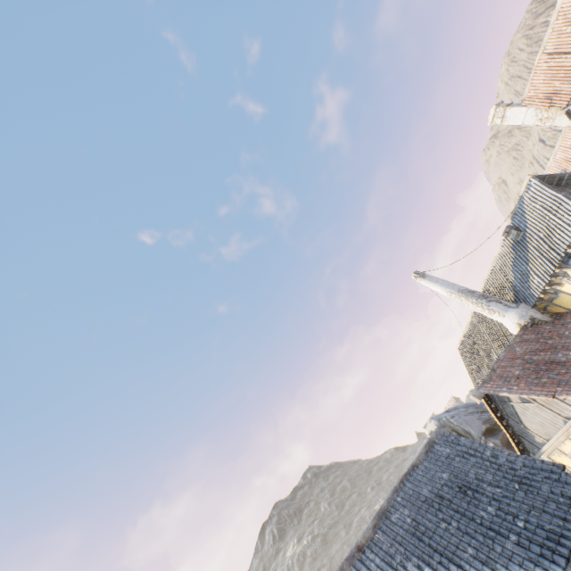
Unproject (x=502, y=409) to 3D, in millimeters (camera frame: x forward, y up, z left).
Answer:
(12031, -5207, -9155)

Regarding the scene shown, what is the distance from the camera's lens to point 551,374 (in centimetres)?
1100

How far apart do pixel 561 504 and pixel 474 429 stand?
482 inches

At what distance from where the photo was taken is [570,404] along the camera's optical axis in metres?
9.97

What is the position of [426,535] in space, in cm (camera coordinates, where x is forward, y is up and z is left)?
(731, -641, -360)

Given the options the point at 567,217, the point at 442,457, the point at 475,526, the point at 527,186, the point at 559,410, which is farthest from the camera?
the point at 527,186

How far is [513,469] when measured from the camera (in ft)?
25.5

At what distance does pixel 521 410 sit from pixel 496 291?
881 cm

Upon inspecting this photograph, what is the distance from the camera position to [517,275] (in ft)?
52.5

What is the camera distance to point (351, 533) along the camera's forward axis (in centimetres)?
6469

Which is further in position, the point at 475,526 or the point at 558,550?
the point at 475,526

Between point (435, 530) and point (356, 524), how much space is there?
79193 millimetres

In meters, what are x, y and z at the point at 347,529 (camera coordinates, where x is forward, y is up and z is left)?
(67.75, -57.91, -14.71)

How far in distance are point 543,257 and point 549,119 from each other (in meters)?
14.1

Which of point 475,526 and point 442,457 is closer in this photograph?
point 475,526

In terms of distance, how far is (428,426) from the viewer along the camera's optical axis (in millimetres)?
20078

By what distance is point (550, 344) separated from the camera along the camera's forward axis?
12.7 metres

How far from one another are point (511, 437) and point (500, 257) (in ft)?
34.7

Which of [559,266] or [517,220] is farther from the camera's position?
[517,220]

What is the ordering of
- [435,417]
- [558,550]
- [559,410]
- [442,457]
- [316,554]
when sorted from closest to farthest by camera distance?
[558,550], [442,457], [559,410], [435,417], [316,554]

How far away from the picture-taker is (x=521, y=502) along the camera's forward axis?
6961 mm

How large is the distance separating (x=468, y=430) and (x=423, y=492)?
11656mm

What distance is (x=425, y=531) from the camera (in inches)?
293
